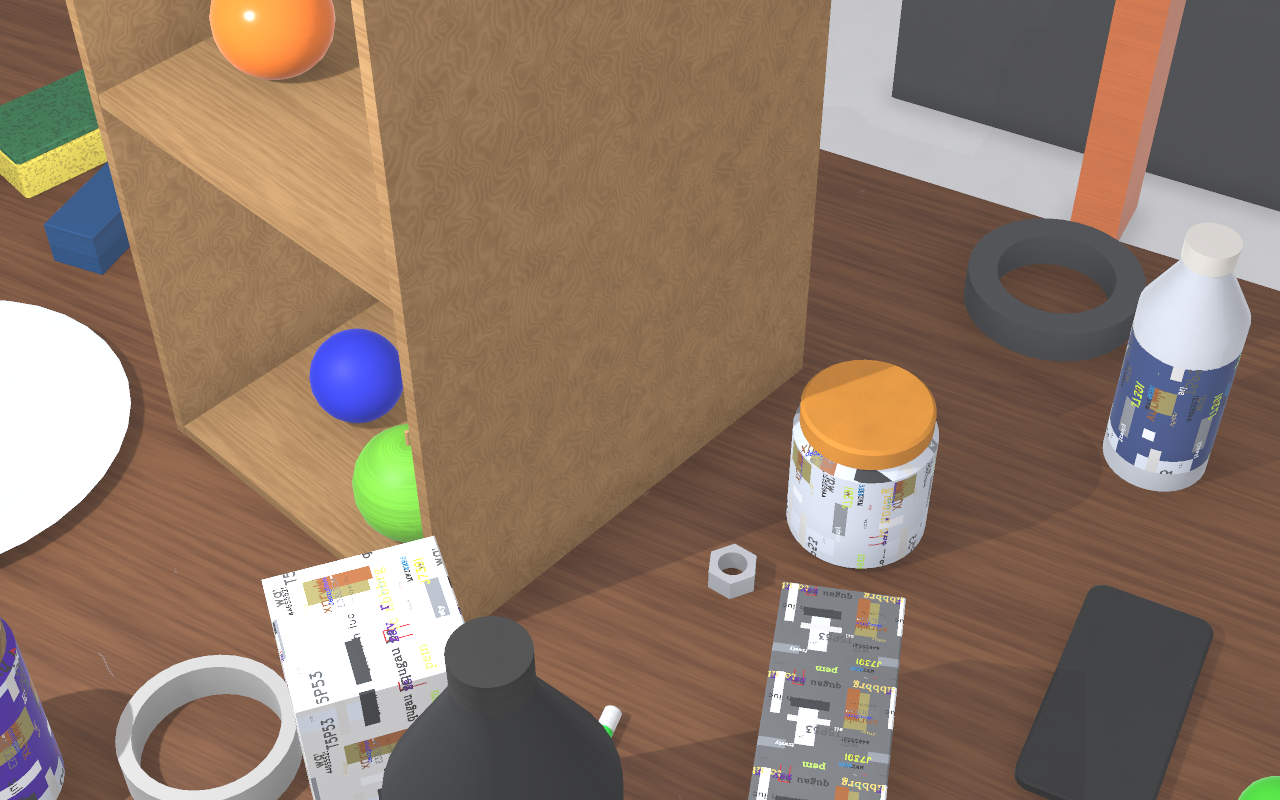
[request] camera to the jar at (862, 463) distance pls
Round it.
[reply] about 98 cm
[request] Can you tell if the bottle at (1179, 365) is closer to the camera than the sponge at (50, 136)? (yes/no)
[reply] yes
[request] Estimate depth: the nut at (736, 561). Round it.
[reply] about 104 cm
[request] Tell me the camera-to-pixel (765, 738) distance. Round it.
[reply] about 84 cm
